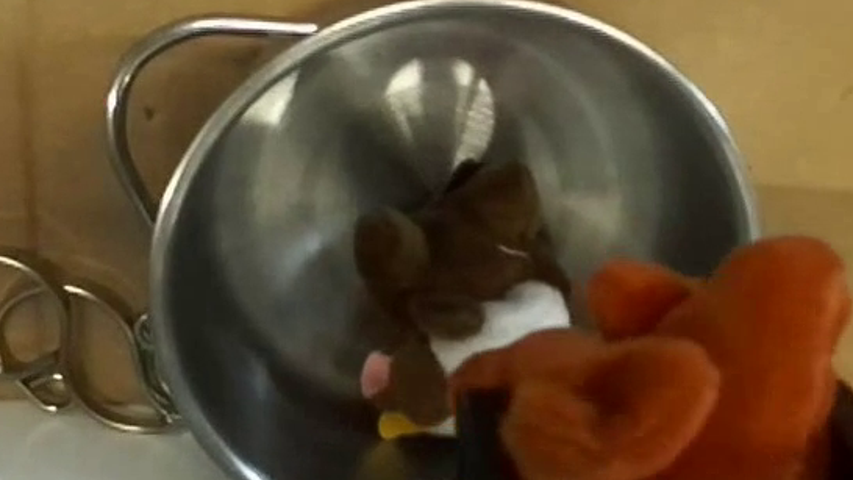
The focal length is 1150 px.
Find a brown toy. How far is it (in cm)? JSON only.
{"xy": [450, 255], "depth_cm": 23.6}
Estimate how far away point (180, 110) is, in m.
0.255
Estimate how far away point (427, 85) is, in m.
0.234
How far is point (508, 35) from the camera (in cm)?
22.4
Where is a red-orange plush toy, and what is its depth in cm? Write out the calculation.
Position in the image: (664, 419)
Edges: (507, 452), (832, 403)
Apparent span = sqrt((832 - 507)**2 + (452 - 403)**2) = 329 px
True span ~ 4.4 cm
Distance = focal length * true span / apparent span = 1150 * 4.4 / 329 = 15.4 cm
